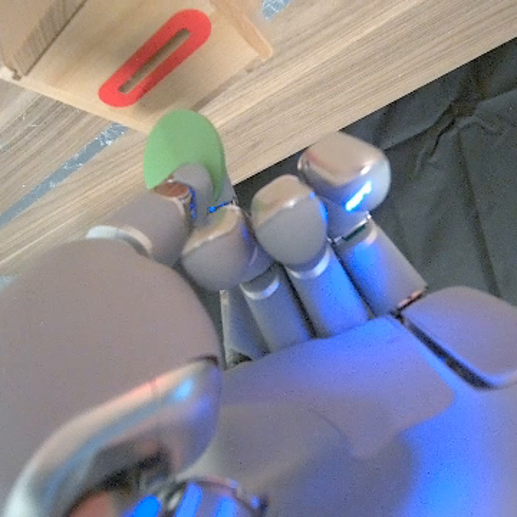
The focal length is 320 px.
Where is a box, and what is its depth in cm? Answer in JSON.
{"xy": [124, 52], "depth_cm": 13.7}
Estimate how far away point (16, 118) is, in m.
0.267
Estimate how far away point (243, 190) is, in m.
0.561
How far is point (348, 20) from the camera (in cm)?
28.3
